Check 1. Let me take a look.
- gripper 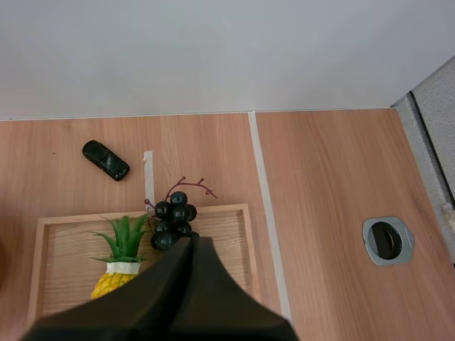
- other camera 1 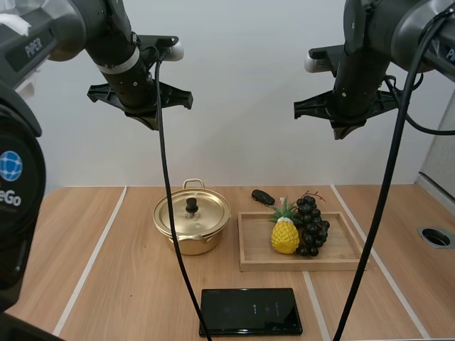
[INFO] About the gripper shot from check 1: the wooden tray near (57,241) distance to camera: 13.7 inches
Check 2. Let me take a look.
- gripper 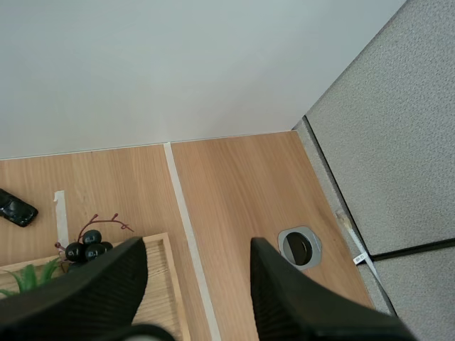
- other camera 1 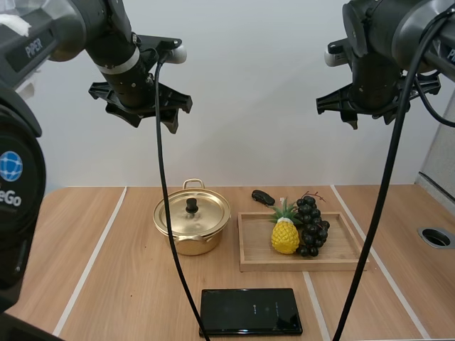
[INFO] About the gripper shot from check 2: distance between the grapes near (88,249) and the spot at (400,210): 16.2 inches
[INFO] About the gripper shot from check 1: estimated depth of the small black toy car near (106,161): 14.9 inches
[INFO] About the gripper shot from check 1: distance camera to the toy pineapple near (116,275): 11.8 inches
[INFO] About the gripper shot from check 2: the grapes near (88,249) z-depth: 11.8 inches
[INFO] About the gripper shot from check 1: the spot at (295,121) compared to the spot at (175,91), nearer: the spot at (175,91)
